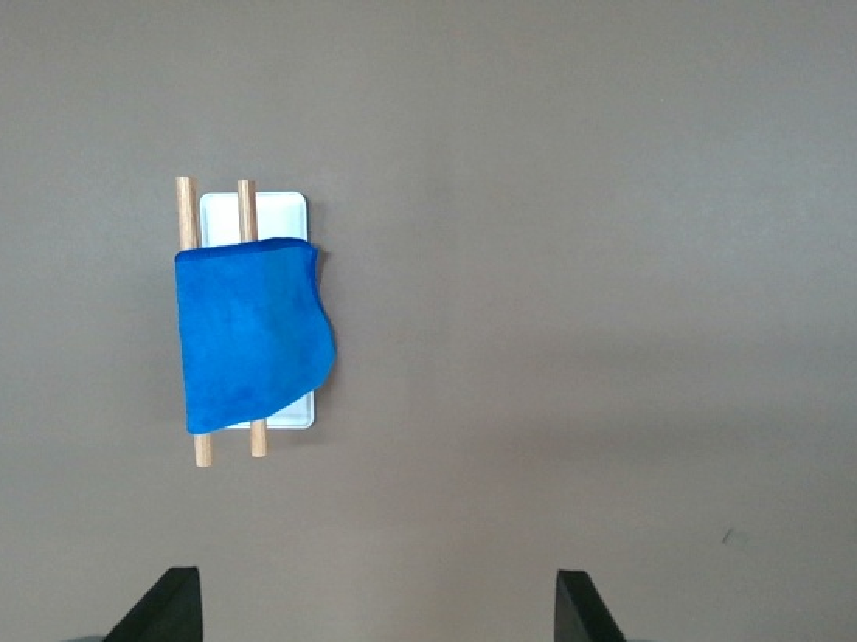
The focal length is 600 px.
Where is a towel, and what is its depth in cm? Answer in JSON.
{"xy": [258, 349], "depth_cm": 51.9}
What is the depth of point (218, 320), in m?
0.498
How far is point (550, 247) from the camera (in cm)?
60.8
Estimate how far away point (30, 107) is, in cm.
59.9
